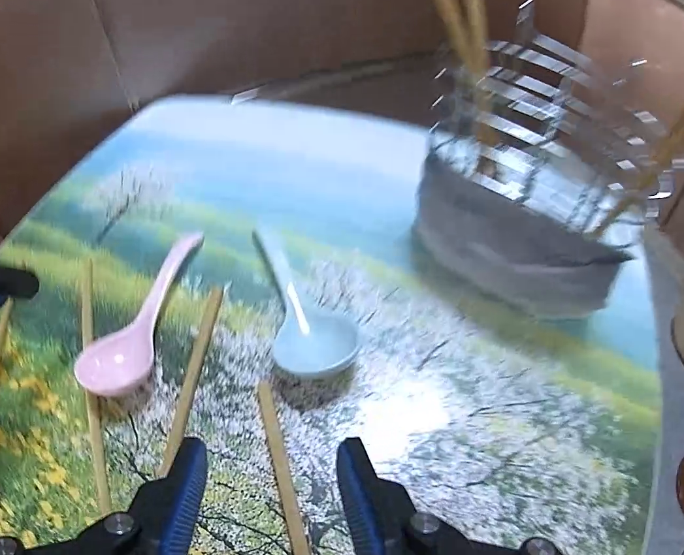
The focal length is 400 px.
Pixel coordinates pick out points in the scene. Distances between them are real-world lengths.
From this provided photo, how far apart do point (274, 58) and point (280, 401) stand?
1.681 ft

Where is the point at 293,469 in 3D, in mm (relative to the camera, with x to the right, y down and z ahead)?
(-23, 99, 190)

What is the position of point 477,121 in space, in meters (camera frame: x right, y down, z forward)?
(0.084, -0.095, 0.220)

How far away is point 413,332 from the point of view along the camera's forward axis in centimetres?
24.5

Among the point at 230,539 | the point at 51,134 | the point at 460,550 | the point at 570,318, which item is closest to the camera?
the point at 460,550

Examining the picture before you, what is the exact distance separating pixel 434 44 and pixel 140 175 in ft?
1.959

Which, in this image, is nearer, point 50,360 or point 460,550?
point 460,550

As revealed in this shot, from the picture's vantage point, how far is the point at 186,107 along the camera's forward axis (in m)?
0.445

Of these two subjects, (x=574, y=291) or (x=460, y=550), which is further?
(x=574, y=291)

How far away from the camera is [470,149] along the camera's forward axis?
0.751ft

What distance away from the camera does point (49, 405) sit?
203mm

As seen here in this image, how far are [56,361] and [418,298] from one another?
255mm

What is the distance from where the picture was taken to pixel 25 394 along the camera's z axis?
206 mm

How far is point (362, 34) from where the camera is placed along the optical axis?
1.887ft

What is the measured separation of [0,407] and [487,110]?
0.380 metres

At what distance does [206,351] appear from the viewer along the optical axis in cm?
23.3

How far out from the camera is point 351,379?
0.225 m

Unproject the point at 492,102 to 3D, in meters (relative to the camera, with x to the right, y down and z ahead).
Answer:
(0.094, -0.108, 0.216)

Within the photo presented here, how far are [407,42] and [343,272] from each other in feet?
1.860

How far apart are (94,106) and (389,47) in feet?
1.574

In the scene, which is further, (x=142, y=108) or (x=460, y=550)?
(x=142, y=108)

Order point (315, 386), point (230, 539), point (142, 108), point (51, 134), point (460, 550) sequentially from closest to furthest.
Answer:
point (460, 550), point (230, 539), point (315, 386), point (51, 134), point (142, 108)

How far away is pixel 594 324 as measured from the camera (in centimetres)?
25.3
